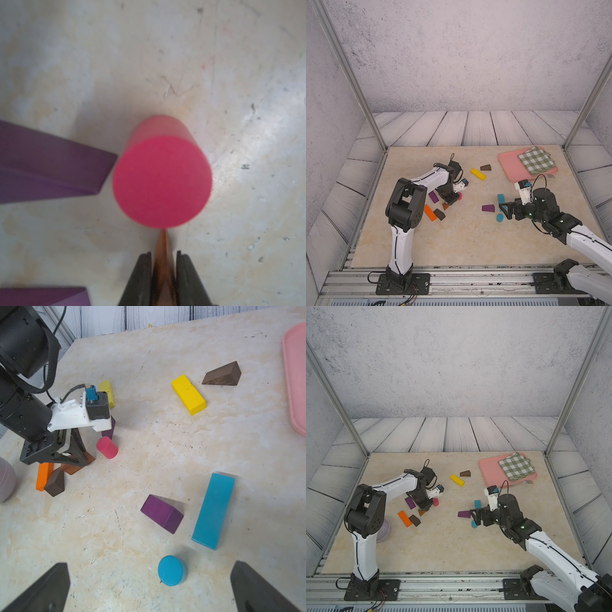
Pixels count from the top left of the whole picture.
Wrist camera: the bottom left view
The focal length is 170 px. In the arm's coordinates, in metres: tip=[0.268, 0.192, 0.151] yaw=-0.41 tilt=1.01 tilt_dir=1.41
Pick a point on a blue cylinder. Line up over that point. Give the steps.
Blue cylinder: pixel (172, 571)
Spot straight below the gripper: (193, 568)
Gap right in the picture ≈ -0.020 m
Gap up in the picture ≈ -0.002 m
Picture right, in the arm's axes = (cos(yaw), sin(yaw)) = (cos(-0.41), sin(-0.41)) = (0.917, -0.399)
Picture up, in the arm's axes = (-sin(yaw), cos(yaw)) = (0.399, 0.917)
Move = gap right * picture right + gap up * picture up = -0.020 * (0.917, -0.399) + (-0.002) * (0.399, 0.917) = (-0.019, 0.006) m
New position = tip + move = (0.268, 0.192) + (-0.019, 0.006) = (0.249, 0.198) m
Length of the move = sqrt((-0.019)^2 + 0.006^2) = 0.01992 m
Lined up to begin with (within 0.02 m)? 0.01992 < 0.02, so yes
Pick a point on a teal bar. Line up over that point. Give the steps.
Teal bar: pixel (213, 510)
Spot straight below the gripper: (193, 568)
Gap right in the picture ≈ 0.033 m
Gap up in the picture ≈ 0.061 m
Picture right, in the arm's axes = (cos(yaw), sin(yaw)) = (cos(-0.41), sin(-0.41)) = (0.917, -0.399)
Picture up, in the arm's axes = (-sin(yaw), cos(yaw)) = (0.399, 0.917)
Move = gap right * picture right + gap up * picture up = 0.033 * (0.917, -0.399) + 0.061 * (0.399, 0.917) = (0.055, 0.043) m
New position = tip + move = (0.268, 0.192) + (0.055, 0.043) = (0.323, 0.235) m
Length of the move = sqrt(0.055^2 + 0.043^2) = 0.070 m
Lined up to begin with (within 0.02 m)? 0.070 >= 0.02, so no
